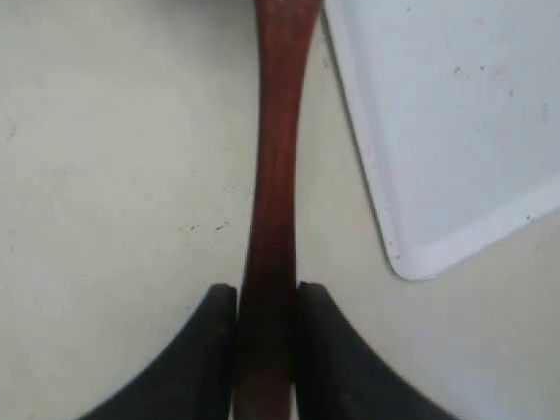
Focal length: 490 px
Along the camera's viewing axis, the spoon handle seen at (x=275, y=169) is 10.3 cm out.
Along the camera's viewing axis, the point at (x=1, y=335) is 23.7 cm out.
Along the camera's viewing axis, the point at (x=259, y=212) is 10.6 cm out.
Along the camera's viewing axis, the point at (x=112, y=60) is 19.3 cm out.
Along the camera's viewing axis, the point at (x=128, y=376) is 27.9 cm out.
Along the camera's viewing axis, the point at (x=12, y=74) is 18.3 cm out.
